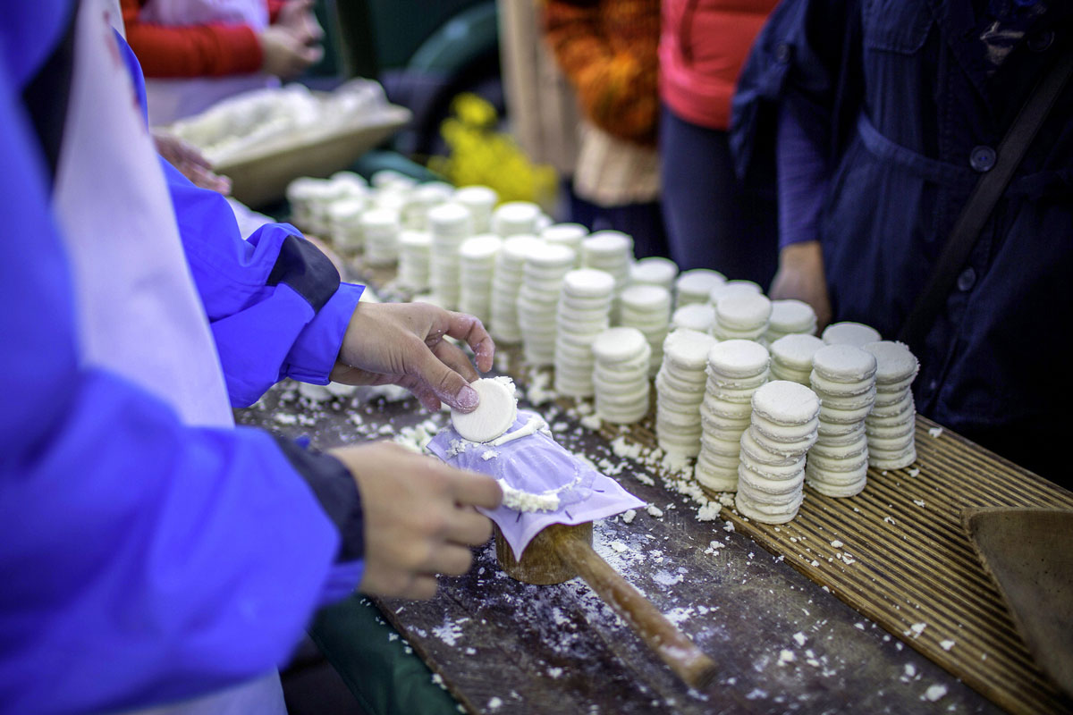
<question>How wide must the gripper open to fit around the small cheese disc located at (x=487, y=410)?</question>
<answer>56 mm</answer>
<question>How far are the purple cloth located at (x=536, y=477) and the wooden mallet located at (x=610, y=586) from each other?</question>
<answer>104 mm</answer>
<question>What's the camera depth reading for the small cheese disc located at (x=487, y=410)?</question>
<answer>736 mm</answer>
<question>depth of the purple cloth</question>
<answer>693 mm</answer>
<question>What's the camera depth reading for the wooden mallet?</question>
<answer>629 mm</answer>
